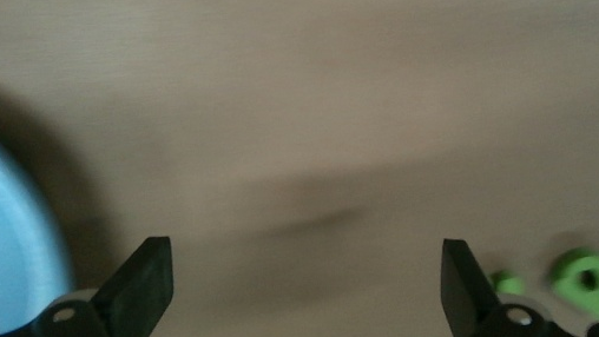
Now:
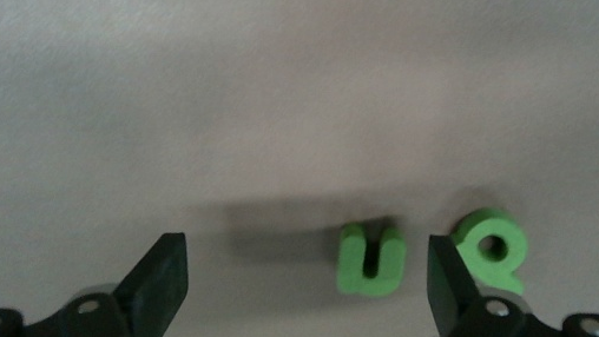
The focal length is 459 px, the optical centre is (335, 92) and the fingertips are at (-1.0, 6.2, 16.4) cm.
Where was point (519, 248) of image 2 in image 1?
out of view
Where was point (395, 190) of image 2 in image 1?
[490, 232]
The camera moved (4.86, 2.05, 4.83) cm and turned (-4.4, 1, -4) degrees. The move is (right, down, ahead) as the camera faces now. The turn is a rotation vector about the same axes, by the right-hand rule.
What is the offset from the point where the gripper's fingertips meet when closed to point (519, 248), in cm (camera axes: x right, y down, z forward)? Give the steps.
Match in image 1: out of view, so can't triangulate
Estimated depth ≈ 16.3 cm
Right of the camera = (x - centre x) · depth / focal length = (519 - 335) · 16.3 / 459 = 6.5 cm
Down from the camera = (y - centre y) · depth / focal length = (248 - 92) · 16.3 / 459 = 5.5 cm
From the fingertips = (right, down, depth) - fingertips = (6.5, 5.5, 16.3) - (-1.0, 6.2, 16.4) = (7.5, -0.7, -0.1) cm
If I closed now, would that point be between the fingertips? no
